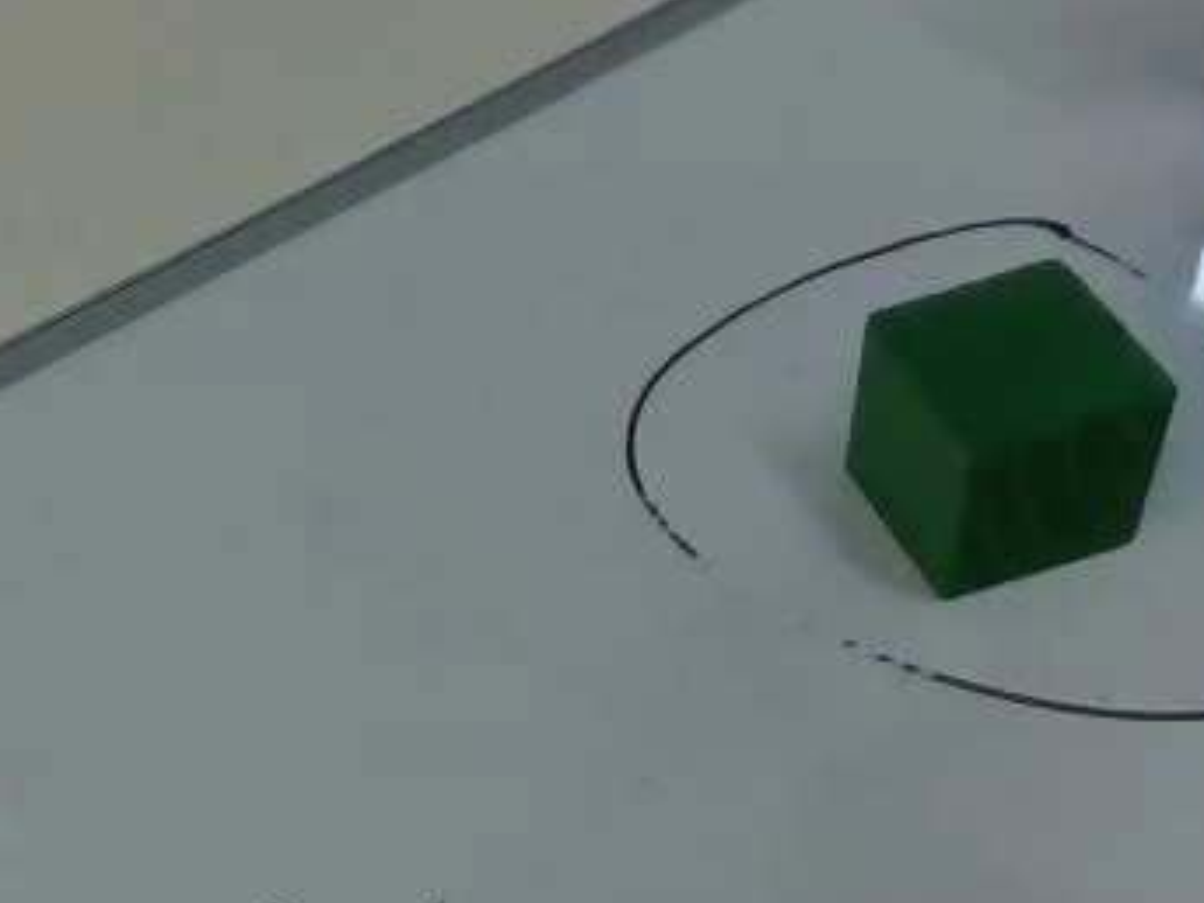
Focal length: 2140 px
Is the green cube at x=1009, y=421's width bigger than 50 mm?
yes
